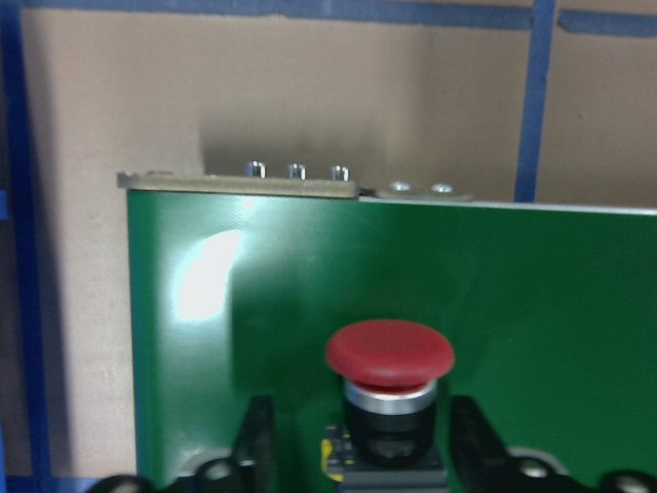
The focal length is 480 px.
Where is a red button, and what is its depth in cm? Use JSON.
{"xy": [397, 354], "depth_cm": 14.0}
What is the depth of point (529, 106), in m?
0.223
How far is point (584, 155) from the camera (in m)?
0.227
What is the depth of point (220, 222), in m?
0.159
